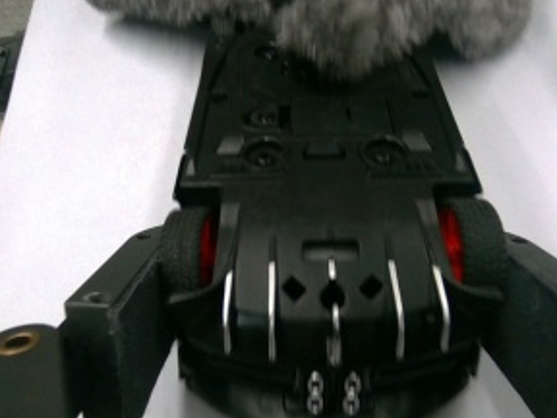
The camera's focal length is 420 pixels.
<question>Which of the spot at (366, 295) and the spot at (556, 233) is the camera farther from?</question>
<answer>the spot at (556, 233)</answer>
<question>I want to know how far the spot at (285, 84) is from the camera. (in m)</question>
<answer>0.105 metres</answer>
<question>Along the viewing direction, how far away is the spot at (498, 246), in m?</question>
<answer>0.076 metres</answer>
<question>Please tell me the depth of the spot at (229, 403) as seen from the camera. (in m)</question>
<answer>0.080 metres</answer>
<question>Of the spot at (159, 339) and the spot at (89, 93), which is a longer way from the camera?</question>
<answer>the spot at (89, 93)</answer>
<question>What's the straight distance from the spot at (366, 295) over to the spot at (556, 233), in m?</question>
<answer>0.084 metres</answer>
